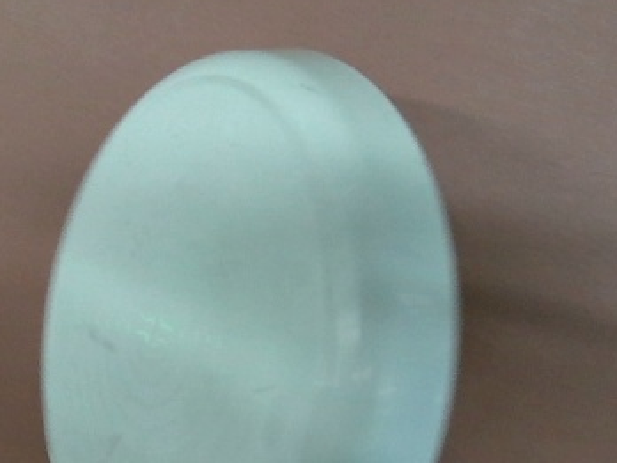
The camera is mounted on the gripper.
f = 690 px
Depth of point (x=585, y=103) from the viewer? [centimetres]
The depth is 22.6 cm.
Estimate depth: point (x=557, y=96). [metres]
It's 0.228 m away.
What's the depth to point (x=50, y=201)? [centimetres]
Around 28.3 cm.
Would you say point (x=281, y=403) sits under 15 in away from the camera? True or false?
True
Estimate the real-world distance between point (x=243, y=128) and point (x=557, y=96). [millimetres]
Best guess: 105 mm.
